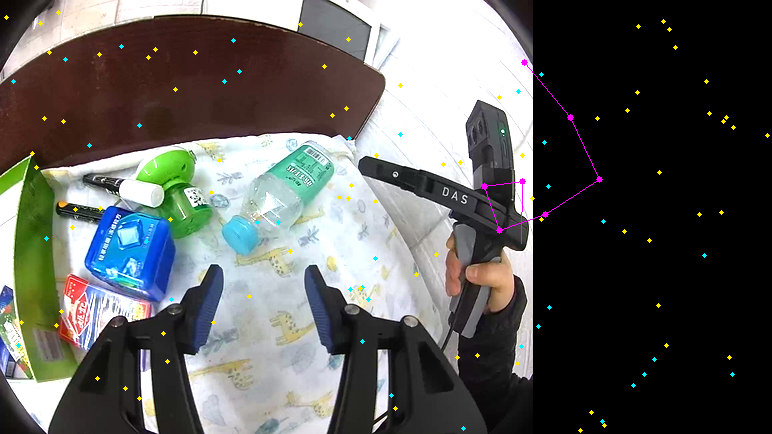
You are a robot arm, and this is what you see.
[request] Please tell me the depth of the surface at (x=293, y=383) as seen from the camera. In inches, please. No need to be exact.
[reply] 5
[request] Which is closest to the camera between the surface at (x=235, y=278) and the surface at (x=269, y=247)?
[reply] surface at (x=235, y=278)
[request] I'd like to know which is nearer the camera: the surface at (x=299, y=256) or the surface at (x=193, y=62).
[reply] surface at (x=193, y=62)
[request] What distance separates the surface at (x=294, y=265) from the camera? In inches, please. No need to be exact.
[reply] 8
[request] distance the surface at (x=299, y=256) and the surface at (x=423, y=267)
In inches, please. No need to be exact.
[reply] 12
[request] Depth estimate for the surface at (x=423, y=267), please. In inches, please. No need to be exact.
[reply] 12
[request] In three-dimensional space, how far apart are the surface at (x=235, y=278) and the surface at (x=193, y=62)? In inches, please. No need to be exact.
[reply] 7
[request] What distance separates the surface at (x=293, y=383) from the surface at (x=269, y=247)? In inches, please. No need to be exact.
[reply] 5
